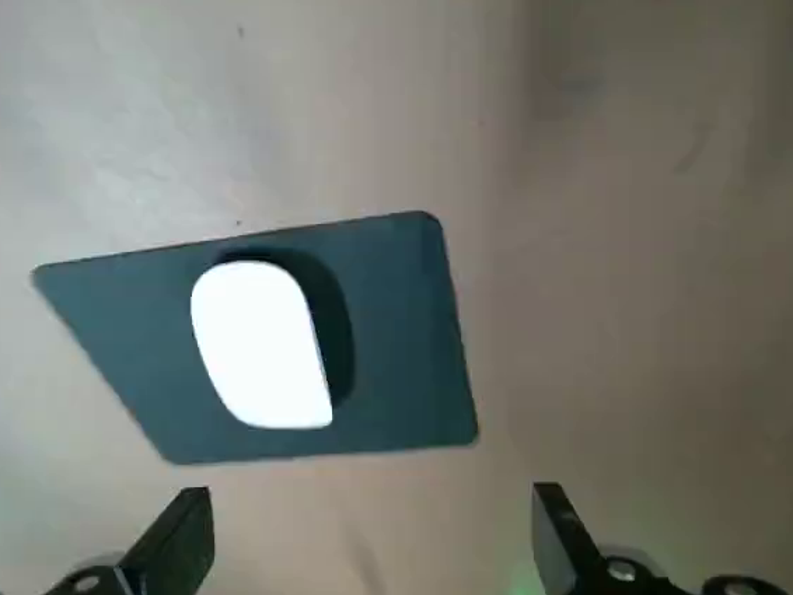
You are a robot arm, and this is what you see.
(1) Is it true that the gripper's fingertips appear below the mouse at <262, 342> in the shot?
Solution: yes
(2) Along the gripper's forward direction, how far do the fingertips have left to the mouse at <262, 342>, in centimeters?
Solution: 11.3 centimeters
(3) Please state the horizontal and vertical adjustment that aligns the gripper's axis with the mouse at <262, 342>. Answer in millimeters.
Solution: left: 62 millimeters and up: 21 millimeters
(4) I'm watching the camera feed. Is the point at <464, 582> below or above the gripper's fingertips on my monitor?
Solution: below
